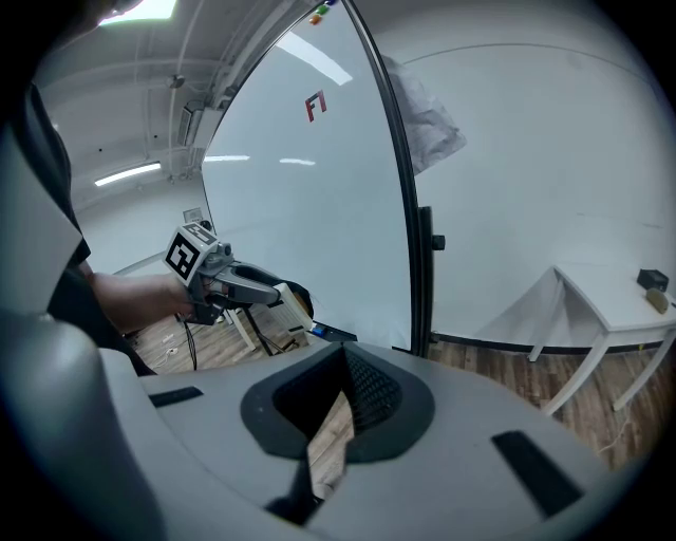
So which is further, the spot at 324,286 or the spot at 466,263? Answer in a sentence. The spot at 466,263 is deeper.
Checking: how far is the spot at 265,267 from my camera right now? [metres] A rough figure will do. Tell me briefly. Estimated at 0.61 m.
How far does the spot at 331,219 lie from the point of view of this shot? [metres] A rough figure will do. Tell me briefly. About 0.33 m from the camera.
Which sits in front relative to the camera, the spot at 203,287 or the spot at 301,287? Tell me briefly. The spot at 203,287.
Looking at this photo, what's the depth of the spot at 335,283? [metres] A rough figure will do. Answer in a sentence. That's 0.40 m.
